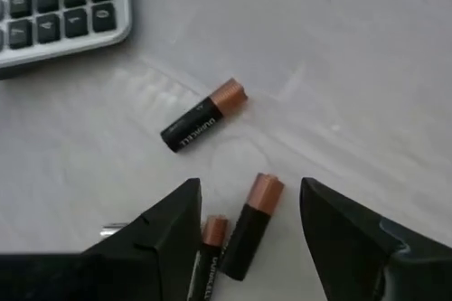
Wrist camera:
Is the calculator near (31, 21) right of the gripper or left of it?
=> Left.
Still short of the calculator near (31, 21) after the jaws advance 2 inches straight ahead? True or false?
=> True.
